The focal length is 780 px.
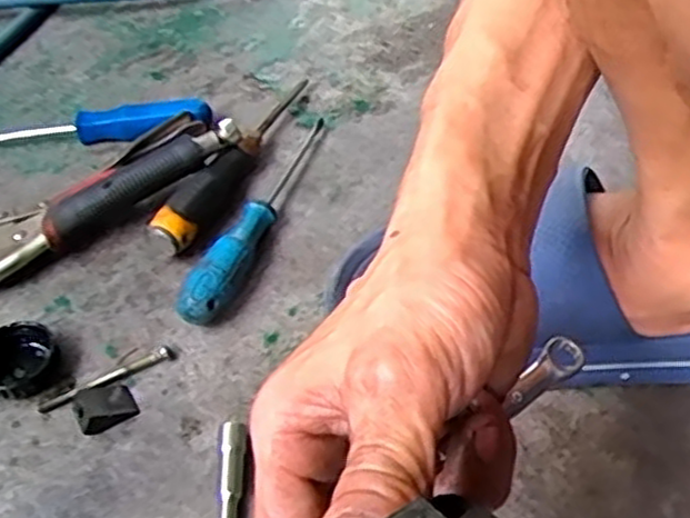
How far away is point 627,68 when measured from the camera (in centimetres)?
27.3

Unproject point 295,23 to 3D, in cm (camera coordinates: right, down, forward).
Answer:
(-4.4, -20.7, 68.5)

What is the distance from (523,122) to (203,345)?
0.25 metres

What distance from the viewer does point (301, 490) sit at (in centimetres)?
23.3

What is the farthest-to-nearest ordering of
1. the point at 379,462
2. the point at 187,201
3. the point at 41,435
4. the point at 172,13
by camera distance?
the point at 172,13 → the point at 187,201 → the point at 41,435 → the point at 379,462

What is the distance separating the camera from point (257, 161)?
55.6 cm

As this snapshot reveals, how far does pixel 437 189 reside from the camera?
0.838ft

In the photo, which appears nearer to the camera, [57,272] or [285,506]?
[285,506]

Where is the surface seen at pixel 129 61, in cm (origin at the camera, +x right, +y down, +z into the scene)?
(-18.3, -16.8, 66.2)

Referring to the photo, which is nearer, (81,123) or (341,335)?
(341,335)

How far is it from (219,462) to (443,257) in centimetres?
21.2

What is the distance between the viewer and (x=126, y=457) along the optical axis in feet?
1.35

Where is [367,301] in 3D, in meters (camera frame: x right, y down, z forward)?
(0.007, 0.013, 0.235)

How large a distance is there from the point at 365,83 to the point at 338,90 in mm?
22

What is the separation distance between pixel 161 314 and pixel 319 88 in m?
0.24

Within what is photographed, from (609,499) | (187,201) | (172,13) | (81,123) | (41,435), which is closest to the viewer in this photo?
(609,499)

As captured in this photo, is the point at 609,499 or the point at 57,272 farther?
the point at 57,272

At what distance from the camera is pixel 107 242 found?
515 mm

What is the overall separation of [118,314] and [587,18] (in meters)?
0.33

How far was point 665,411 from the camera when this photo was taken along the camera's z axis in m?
0.41

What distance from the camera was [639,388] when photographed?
42.0 cm

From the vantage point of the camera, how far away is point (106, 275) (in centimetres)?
49.8

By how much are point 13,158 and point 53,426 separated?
0.24m
